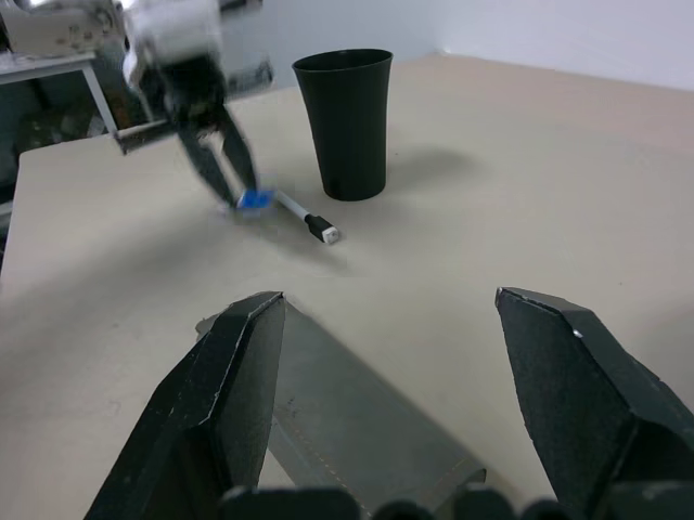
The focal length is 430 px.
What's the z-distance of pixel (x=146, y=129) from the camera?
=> 32.7 cm
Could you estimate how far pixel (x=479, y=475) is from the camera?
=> 15.8 cm
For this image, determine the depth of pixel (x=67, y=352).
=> 26.3 cm
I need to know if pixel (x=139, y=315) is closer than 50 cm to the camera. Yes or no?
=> yes
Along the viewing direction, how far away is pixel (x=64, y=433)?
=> 21.5 cm
